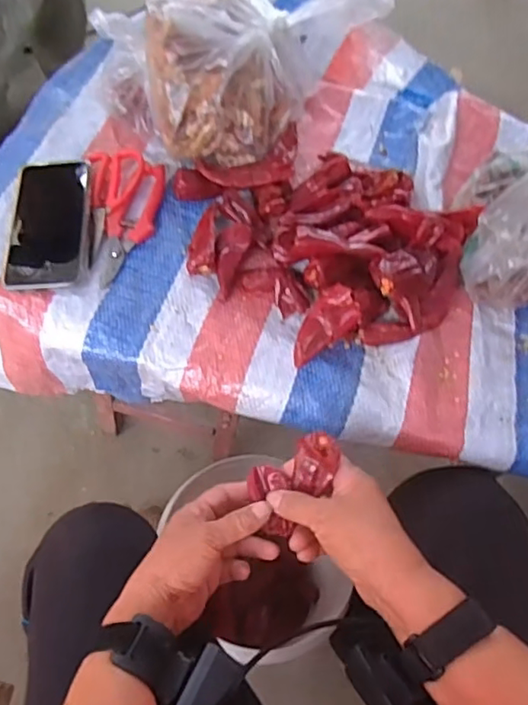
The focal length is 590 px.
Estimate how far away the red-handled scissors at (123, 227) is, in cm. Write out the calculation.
Opposite edges: (103, 152), (105, 289)
True span across the view: about 14.4 cm
Span in pixels = sqrt((105 - 103)^2 + (289 - 152)^2) = 137 px
Distance from the camera = focal length * true span / span in pixels = 590 * 14.4 / 137 = 62.0 cm
